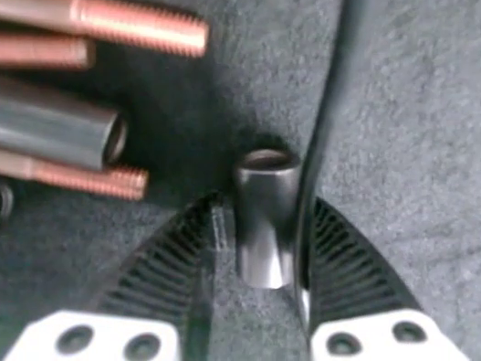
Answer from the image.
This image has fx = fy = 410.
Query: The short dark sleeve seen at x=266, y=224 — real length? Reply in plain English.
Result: Physically, the short dark sleeve seen at x=266, y=224 is about 3.8 cm in length.
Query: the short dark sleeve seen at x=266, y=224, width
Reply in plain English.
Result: The physical width of the short dark sleeve seen at x=266, y=224 comes out to 1.5 cm.
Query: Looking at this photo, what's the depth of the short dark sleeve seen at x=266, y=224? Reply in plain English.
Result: The z-distance from the camera to the short dark sleeve seen at x=266, y=224 is 10.7 cm.
